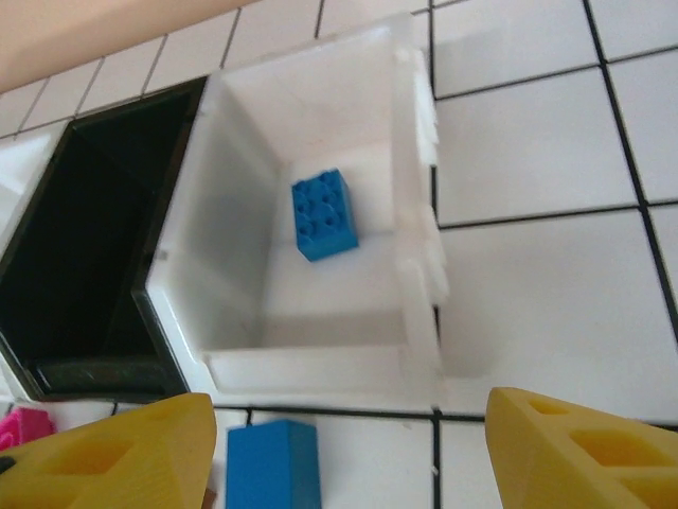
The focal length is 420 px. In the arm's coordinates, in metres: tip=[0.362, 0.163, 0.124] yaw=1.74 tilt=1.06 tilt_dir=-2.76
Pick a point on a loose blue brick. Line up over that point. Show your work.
Loose blue brick: pixel (271, 466)
Going straight down, the gripper lands at: (439, 463)
Offset right in the image ≈ -0.065 m
Offset up in the image ≈ -0.001 m
Image right, in the arm's axes = (cos(yaw), sin(yaw)) = (cos(1.74), sin(1.74)) = (-0.168, 0.986)
Image up, in the arm's axes = (-sin(yaw), cos(yaw)) = (-0.986, -0.168)
Move = offset right × image right + offset up × image up = -0.065 × (-0.168, 0.986) + (-0.001) × (-0.986, -0.168) = (0.012, -0.064) m
Goal = tip + move = (0.362, 0.163) + (0.012, -0.064) = (0.374, 0.099) m
Length of the move = √(0.012² + (-0.064)²) = 0.065 m
Lined up before moving (within 0.02 m)? 0.065 ≥ 0.02, so no
